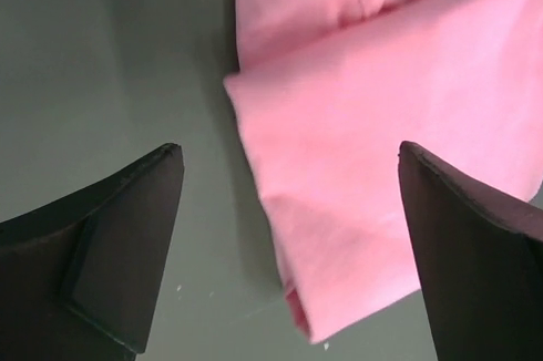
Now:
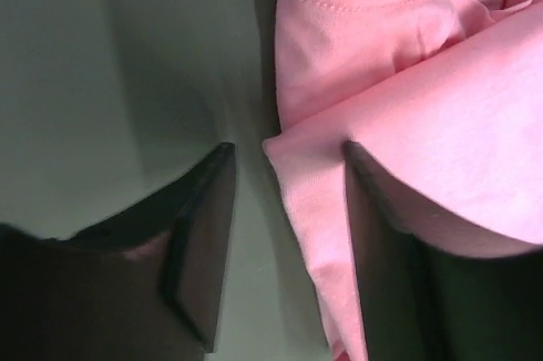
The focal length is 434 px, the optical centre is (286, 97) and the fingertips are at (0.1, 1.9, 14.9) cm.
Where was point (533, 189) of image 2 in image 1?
[465, 150]
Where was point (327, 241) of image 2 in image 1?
[278, 172]
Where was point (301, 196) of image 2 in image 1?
[255, 128]
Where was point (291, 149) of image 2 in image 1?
[246, 87]
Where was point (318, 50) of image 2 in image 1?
[270, 2]
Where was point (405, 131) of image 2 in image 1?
[345, 82]
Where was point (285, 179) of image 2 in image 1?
[241, 112]
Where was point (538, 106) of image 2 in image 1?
[468, 74]
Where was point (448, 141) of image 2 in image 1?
[382, 91]
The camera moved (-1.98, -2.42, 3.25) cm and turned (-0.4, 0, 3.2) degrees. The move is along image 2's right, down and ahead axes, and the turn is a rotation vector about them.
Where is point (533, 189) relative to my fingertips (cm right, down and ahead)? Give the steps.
Same point in image 1: (465, 150)
Lens distortion: small
Corrected for the turn = (465, 150) rotated by (0.4, 0, -3.2) degrees = (467, 137)
Disparity in x = 467 - 533 = -66 px
Pixels from centre = 467 - 286 = 181 px
Depth = (focal length * move right - pixels from centre * move ahead) / disparity = (434 * (-1.98) - 181 * 3.25) / (-66) = (-859.32 - 588.25) / (-66) = -1447.57 / (-66) = 21.9 cm
Right of the camera ≈ 12.6 cm
Down from the camera ≈ 4.8 cm
Offset = (right, down, depth) - fingertips = (12.6, 4.8, 21.9) - (0.1, 1.9, 14.9) = (12.5, 2.9, 7.0) cm
If I closed now, would that point be between the fingertips? no
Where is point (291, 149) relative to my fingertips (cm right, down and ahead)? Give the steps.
Same point in image 1: (246, 87)
Lens distortion: small
Corrected for the turn = (246, 87) rotated by (0.4, 0, -3.2) degrees = (245, 86)
Disparity in y = 86 - 149 = -63 px
Pixels from centre = 86 - 97 = -11 px
Depth = (focal length * move down - pixels from centre * move ahead) / disparity = (434 * (-2.42) - (-11) * 3.25) / (-63) = (-1050.28 - (-35.75)) / (-63) = -1014.53 / (-63) = 16.1 cm
Right of the camera = (x - centre x) * depth / focal length = (291 - 286) * 16.1 / 434 = 0.2 cm
Down from the camera = (y - centre y) * depth / focal length = (149 - 97) * 16.1 / 434 = 1.9 cm
Offset = (right, down, depth) - fingertips = (0.2, 1.9, 16.1) - (0.1, 1.9, 14.9) = (0.1, 0.0, 1.2) cm
If I closed now, would that point be between the fingertips? maybe
